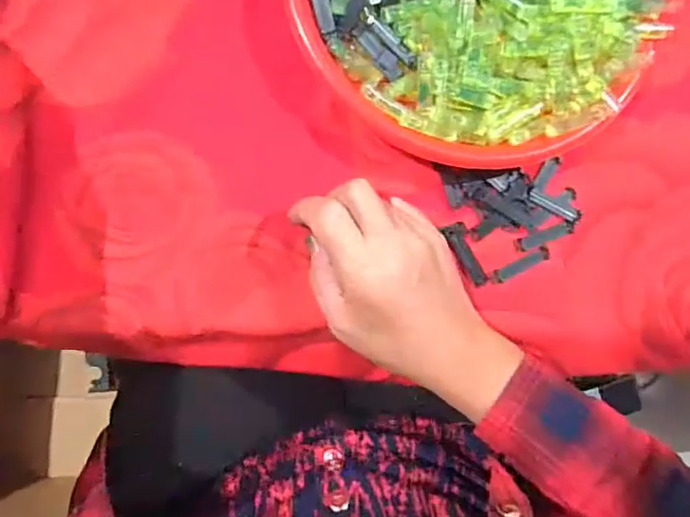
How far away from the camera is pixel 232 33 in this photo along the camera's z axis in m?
0.379

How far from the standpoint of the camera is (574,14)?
34.8 cm

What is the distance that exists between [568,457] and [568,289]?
117 mm

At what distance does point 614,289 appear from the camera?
1.324 feet

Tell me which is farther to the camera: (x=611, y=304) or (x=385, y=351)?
(x=611, y=304)

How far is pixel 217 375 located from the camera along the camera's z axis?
1.686 ft

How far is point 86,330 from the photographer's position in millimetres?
375

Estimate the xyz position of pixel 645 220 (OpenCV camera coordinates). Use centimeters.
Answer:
(22.1, -2.9, 40.9)

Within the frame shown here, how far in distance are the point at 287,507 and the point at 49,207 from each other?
23.2 cm

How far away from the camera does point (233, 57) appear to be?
38.0 cm

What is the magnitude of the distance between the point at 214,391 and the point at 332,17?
1.070 feet

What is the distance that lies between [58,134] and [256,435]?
29.1 cm

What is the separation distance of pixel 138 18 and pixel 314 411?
0.335 meters

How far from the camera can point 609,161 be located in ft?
1.324

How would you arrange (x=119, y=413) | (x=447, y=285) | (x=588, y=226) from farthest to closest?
(x=119, y=413)
(x=588, y=226)
(x=447, y=285)

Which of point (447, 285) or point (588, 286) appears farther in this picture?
point (588, 286)

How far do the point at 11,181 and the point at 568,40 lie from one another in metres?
0.360

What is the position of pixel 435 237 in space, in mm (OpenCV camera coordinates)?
(57, -14, 357)

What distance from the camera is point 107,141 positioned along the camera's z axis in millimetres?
362

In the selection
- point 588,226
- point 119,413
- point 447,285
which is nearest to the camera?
point 447,285

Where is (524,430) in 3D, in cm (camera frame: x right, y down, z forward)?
(10.5, 9.9, 33.8)

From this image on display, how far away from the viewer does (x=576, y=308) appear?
15.89 inches

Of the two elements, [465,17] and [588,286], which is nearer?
[465,17]
